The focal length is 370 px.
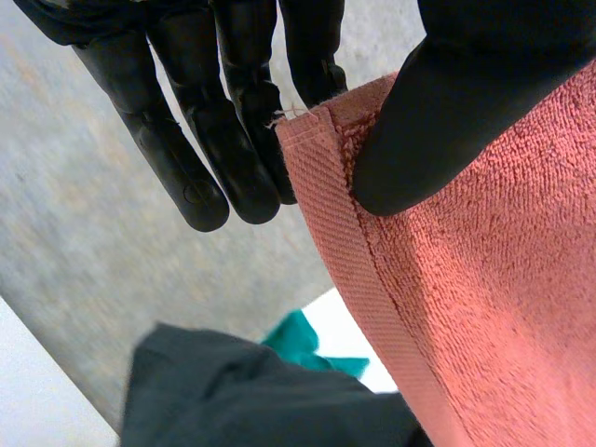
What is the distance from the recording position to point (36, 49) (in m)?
0.552

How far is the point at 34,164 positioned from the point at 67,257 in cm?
15.7

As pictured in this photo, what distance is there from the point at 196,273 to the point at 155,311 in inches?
3.95

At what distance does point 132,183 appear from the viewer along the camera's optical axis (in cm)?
62.8

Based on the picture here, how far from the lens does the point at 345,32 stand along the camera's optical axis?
746mm

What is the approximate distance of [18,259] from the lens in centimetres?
58.2

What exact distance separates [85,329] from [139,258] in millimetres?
152

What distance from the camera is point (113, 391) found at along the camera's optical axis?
66.6 centimetres

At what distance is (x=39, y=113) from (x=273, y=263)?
46.7 cm

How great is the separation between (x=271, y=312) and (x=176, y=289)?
19.6 centimetres

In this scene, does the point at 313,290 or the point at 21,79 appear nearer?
the point at 21,79

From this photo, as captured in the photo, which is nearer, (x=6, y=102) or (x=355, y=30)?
(x=6, y=102)

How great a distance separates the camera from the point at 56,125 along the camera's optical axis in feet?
1.884

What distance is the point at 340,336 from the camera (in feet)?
2.200

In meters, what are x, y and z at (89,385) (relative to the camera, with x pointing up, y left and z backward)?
(-0.285, 0.375, -0.650)

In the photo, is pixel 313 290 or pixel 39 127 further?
pixel 313 290

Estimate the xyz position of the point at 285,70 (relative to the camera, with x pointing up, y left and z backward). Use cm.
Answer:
(31.9, 2.7, -74.2)

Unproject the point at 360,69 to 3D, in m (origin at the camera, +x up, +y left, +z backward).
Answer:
(0.332, -0.131, -0.768)

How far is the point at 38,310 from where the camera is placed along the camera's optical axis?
0.604 m

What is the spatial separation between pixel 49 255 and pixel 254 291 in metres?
0.359

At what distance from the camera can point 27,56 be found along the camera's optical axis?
0.549 metres
